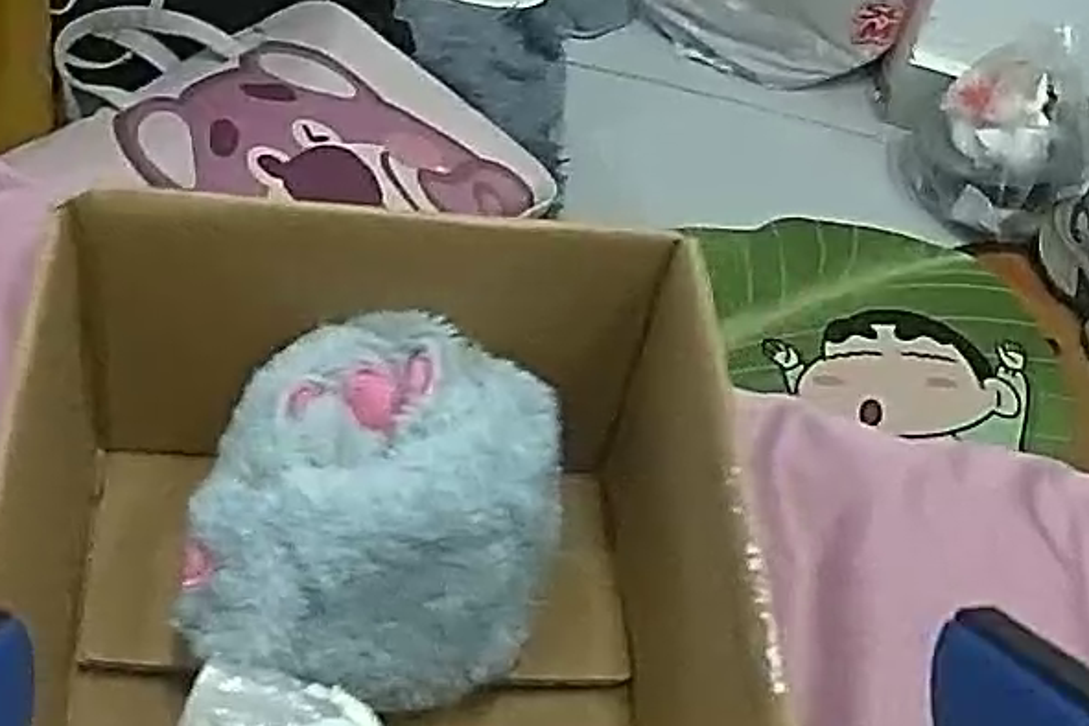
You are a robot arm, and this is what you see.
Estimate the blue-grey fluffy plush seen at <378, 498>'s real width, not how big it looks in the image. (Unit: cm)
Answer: Roughly 7.7 centimetres
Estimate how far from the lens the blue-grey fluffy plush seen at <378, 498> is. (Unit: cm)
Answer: Roughly 28.7 centimetres
